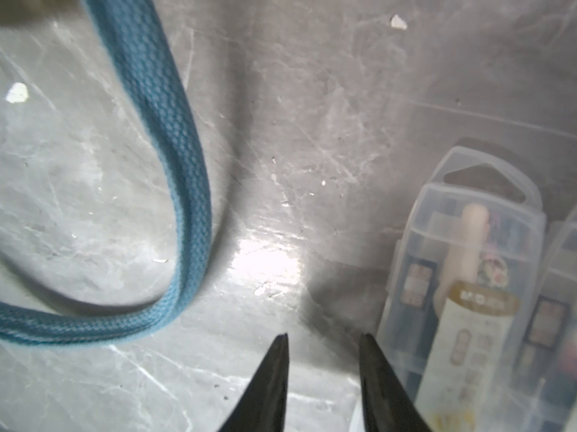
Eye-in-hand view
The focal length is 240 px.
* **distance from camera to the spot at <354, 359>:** 0.11m
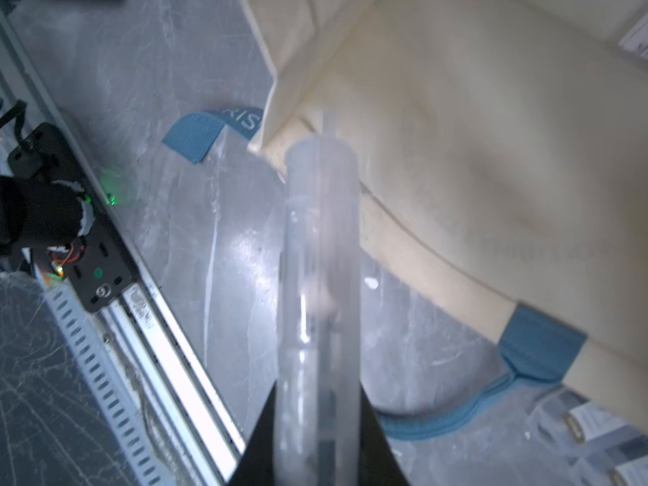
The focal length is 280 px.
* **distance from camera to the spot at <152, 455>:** 0.29m
